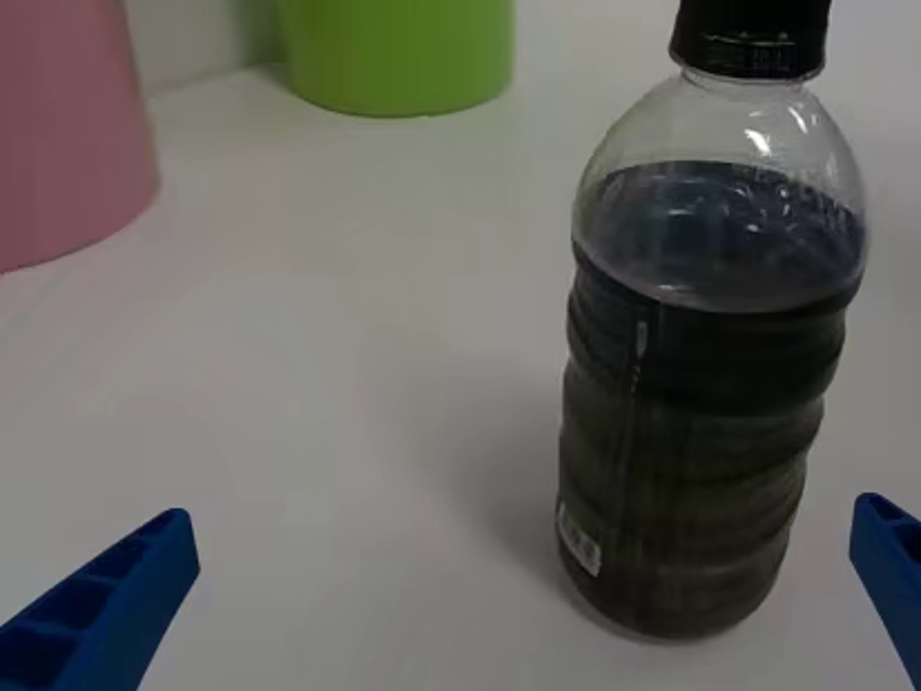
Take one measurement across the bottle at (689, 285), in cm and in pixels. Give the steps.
Actual span: about 6.2 cm
Edges: (576, 278), (852, 295)
Apparent span = sqrt((852 - 576)^2 + (295 - 278)^2) = 277 px
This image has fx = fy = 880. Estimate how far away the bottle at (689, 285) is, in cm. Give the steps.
Distance from the camera = focal length * actual span / apparent span = 880 * 6.2 / 277 = 19.7 cm
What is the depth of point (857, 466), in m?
0.306
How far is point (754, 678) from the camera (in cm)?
24.1
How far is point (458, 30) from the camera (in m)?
0.534
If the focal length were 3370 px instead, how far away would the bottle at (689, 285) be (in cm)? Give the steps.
Distance from the camera = focal length * actual span / apparent span = 3370 * 6.2 / 277 = 75.4 cm
